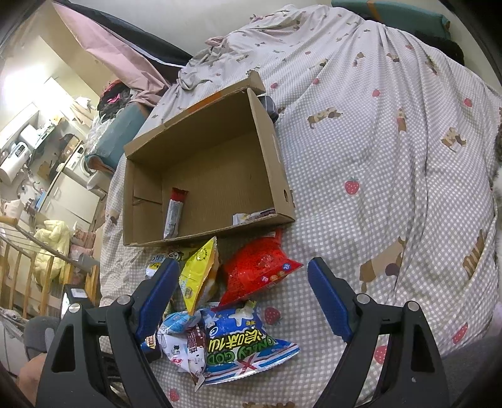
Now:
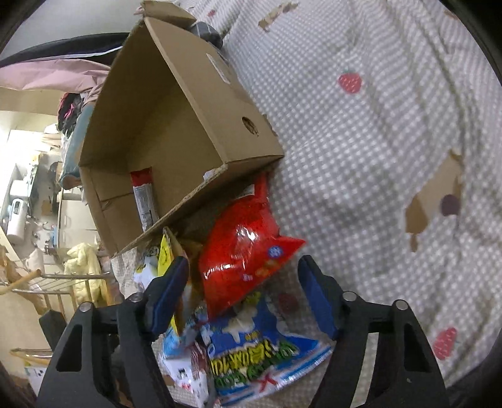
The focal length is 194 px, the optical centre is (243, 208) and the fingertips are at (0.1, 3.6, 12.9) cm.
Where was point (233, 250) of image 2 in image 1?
[258, 262]
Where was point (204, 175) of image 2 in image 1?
[235, 215]
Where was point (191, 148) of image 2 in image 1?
[230, 193]
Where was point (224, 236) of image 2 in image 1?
[252, 254]
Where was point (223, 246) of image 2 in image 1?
[250, 259]
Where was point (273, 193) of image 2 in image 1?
[283, 241]
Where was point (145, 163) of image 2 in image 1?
[182, 186]
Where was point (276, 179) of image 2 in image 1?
[287, 234]
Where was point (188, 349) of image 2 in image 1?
[188, 330]
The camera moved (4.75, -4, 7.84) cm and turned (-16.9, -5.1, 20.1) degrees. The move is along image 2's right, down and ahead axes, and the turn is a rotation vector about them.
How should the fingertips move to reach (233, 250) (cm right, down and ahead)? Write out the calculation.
Match in image 1: (258, 262)
Lens distortion: small
Corrected for the turn = (258, 262) rotated by (16.9, 5.1, -20.1) degrees = (282, 194)
Parallax in y = 194 − 250 = -56 px
Pixels from centre = 194 − 208 = -14 px
Depth = (focal length × move down − pixels from centre × move ahead) / parallax = (194 × (-4) − (-14) × 7.84) / (-56) = (-776 − (-109.76)) / (-56) = -666.24 / (-56) = 11.9 cm
Right of the camera = (x − centre x) × depth / focal length = (233 − 243) × 11.9 / 194 = -0.6 cm
Down from the camera = (y − centre y) × depth / focal length = (250 − 208) × 11.9 / 194 = 2.6 cm
Offset = (right, down, depth) − fingertips = (-0.6, 2.6, 11.9) − (0.1, 3.6, 12.9) = (-0.7, -1.0, -1.0) cm
Between the fingers? maybe
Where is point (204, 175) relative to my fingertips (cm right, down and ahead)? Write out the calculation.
Match in image 1: (235, 215)
Lens distortion: small
Corrected for the turn = (235, 215) rotated by (16.9, 5.1, -20.1) degrees = (245, 157)
Parallax in x = 245 − 204 = 41 px
Pixels from centre = 245 − 243 = 2 px
Depth = (focal length × move right − pixels from centre × move ahead) / parallax = (194 × 4.75 − 2 × 7.84) / 41 = (921.5 − 15.68) / 41 = 905.82 / 41 = 22.1 cm
Right of the camera ≈ -4.5 cm
Down from the camera ≈ -3.9 cm
Offset = (right, down, depth) − fingertips = (-4.5, -3.9, 22.1) − (0.1, 3.6, 12.9) = (-4.6, -7.5, 9.2) cm
Between the fingers? no
